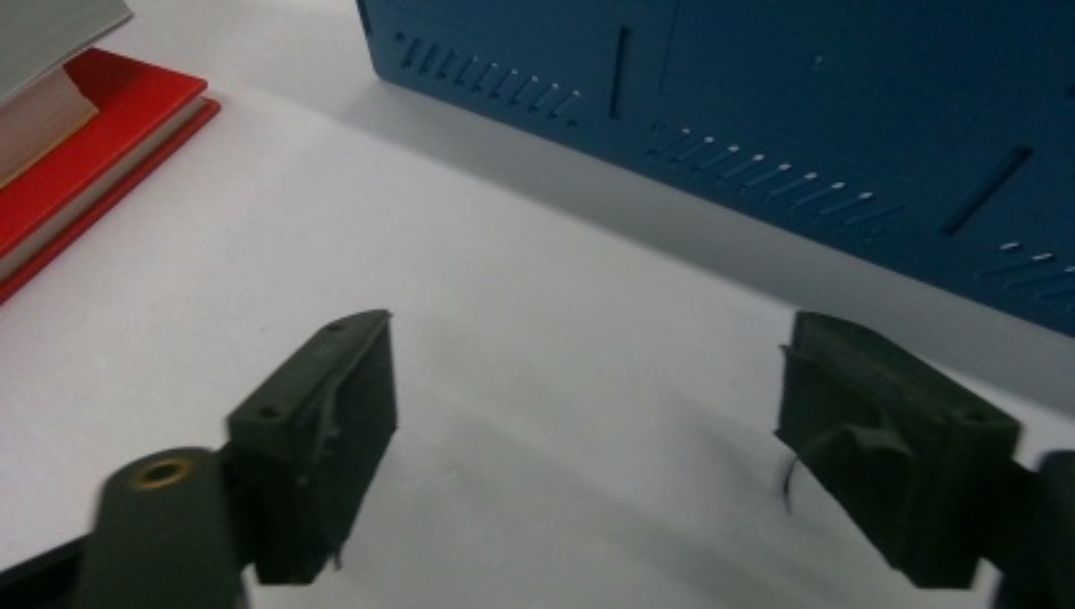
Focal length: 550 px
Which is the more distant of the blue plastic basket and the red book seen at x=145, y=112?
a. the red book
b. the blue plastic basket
a. the red book
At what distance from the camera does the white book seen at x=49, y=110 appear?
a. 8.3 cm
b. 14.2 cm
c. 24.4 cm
b. 14.2 cm
